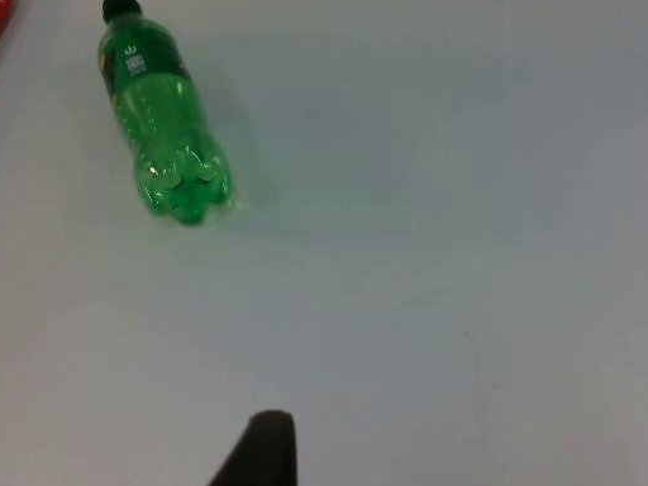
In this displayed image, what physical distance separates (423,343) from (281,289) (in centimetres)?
9.7

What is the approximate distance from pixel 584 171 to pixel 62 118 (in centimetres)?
39.5

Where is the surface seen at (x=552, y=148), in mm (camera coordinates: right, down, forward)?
(167, -69, 566)

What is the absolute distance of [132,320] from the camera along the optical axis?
0.481 m

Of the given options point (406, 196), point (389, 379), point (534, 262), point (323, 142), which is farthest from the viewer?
point (323, 142)

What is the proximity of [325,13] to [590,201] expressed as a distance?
11.67 inches

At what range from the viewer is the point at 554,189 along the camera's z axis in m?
0.539

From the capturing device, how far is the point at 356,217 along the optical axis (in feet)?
1.736

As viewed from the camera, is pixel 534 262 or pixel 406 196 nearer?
pixel 534 262

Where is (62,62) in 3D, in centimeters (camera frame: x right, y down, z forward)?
(-21.8, -15.1, 65.3)

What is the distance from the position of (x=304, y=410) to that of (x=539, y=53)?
1.222ft

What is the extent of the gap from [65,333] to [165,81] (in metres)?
0.186

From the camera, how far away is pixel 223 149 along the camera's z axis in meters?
0.578

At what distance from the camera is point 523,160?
559 mm

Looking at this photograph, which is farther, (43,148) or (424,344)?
(43,148)

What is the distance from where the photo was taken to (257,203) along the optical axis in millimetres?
542

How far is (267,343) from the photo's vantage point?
466 mm

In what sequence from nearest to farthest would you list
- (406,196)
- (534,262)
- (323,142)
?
(534,262) → (406,196) → (323,142)

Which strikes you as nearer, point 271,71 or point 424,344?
point 424,344

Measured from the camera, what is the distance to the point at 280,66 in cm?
64.0

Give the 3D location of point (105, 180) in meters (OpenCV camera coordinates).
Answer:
(-0.158, -0.045, 0.562)

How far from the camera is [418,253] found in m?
0.507

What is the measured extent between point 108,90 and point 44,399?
0.239m
